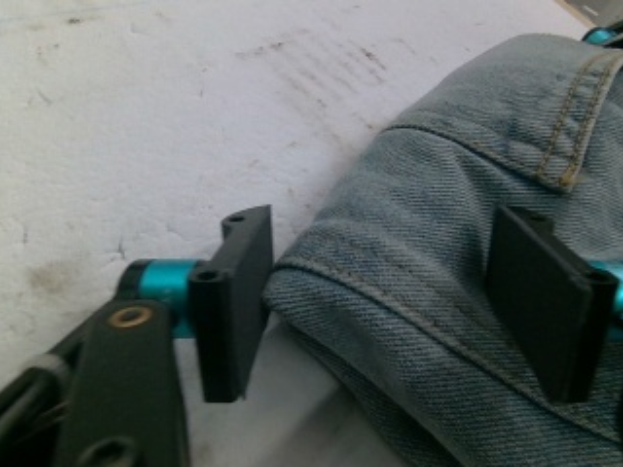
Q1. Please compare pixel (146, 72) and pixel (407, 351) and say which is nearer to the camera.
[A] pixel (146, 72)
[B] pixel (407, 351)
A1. [B] pixel (407, 351)

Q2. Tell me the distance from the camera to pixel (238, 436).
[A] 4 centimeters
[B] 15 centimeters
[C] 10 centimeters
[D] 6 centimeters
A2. [C] 10 centimeters

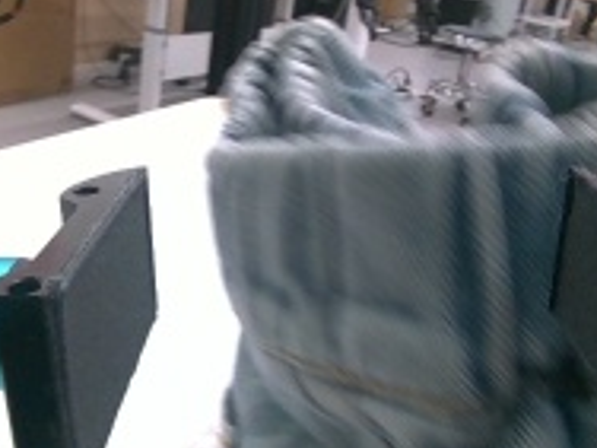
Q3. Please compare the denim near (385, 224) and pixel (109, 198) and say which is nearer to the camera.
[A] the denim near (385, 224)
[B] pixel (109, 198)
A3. [B] pixel (109, 198)

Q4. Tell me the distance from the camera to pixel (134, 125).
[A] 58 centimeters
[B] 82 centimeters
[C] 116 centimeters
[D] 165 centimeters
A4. [A] 58 centimeters

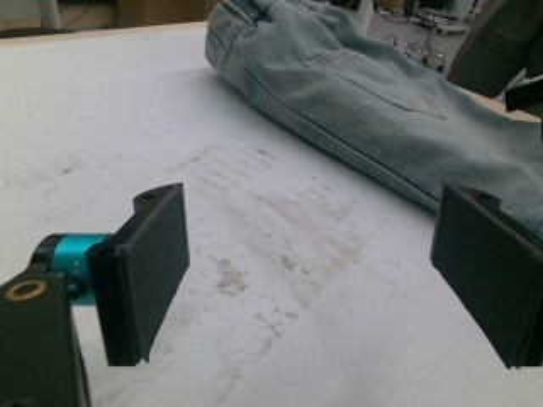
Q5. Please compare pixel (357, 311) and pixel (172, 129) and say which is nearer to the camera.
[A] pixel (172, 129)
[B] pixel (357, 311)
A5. [B] pixel (357, 311)

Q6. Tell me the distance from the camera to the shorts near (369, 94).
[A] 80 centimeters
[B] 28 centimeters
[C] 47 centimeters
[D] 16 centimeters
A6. [B] 28 centimeters

